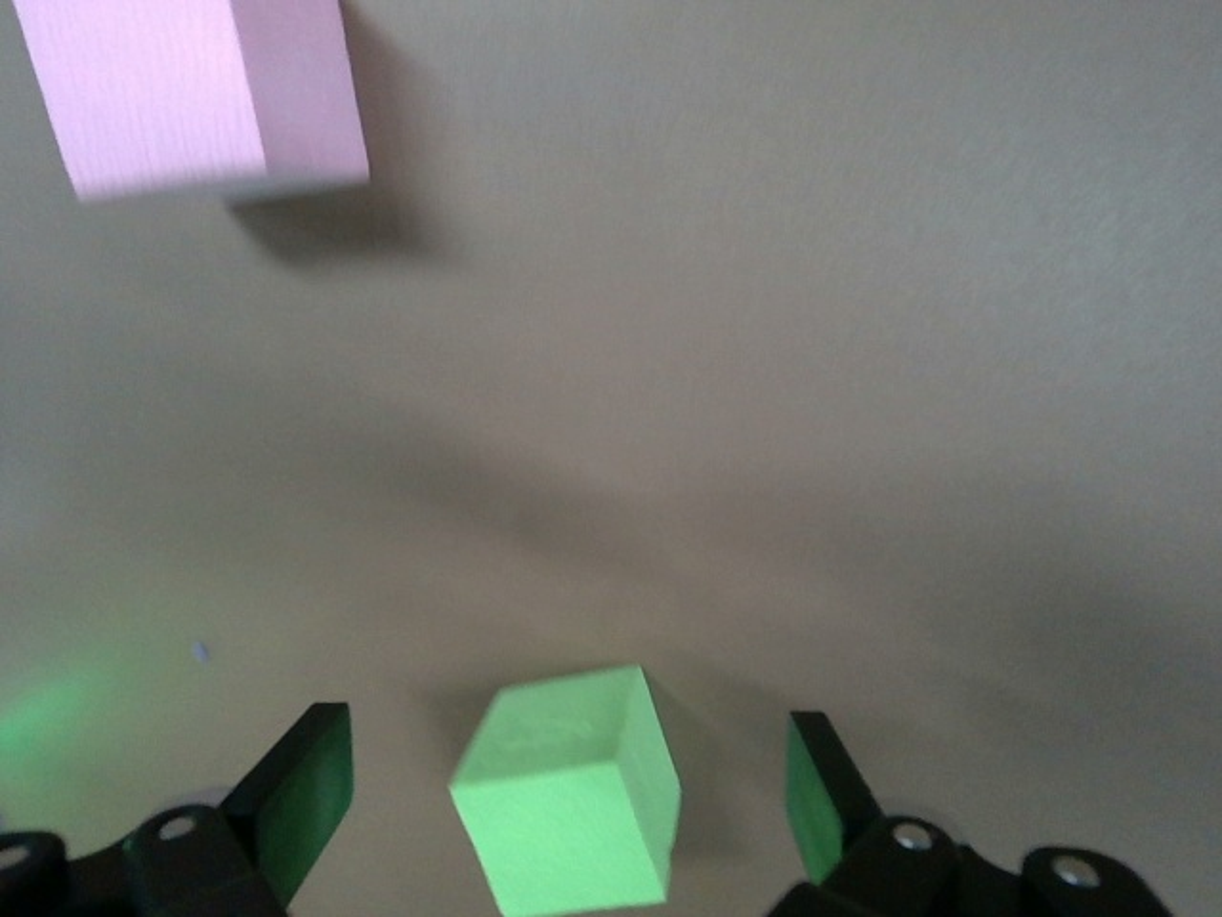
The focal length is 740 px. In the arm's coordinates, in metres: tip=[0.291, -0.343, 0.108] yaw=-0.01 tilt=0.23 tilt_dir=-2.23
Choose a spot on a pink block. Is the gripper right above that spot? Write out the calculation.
Pink block: pixel (226, 96)
Going straight down, the gripper lands at: (632, 549)
Offset right in the image ≈ -0.094 m
Offset up in the image ≈ 0.147 m
Image right, in the arm's axes = (cos(yaw), sin(yaw)) = (cos(-0.01), sin(-0.01)) = (1.000, -0.010)
Image up, in the arm's axes = (-sin(yaw), cos(yaw)) = (0.010, 1.000)
Move = offset right · image right + offset up · image up = -0.094 · (1.000, -0.010) + 0.147 · (0.010, 1.000) = (-0.093, 0.148) m
Goal = tip + move = (0.291, -0.343) + (-0.093, 0.148) = (0.198, -0.195) m
Length of the move = √((-0.093)² + 0.148²) = 0.175 m
Lined up (within 0.02 m)? 0.175 ≥ 0.02, so no
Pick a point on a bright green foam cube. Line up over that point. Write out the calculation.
Bright green foam cube: pixel (566, 782)
Going straight down, the gripper lands at: (632, 549)
Offset right in the image ≈ -0.014 m
Offset up in the image ≈ -0.054 m
Image right, in the arm's axes = (cos(yaw), sin(yaw)) = (cos(-0.01), sin(-0.01)) = (1.000, -0.010)
Image up, in the arm's axes = (-sin(yaw), cos(yaw)) = (0.010, 1.000)
Move = offset right · image right + offset up · image up = -0.014 · (1.000, -0.010) + (-0.054) · (0.010, 1.000) = (-0.015, -0.054) m
Goal = tip + move = (0.291, -0.343) + (-0.015, -0.054) = (0.276, -0.397) m
Length of the move = √((-0.015)² + (-0.054)²) = 0.056 m
Lined up to begin with (within 0.02 m)? 0.056 ≥ 0.02, so no
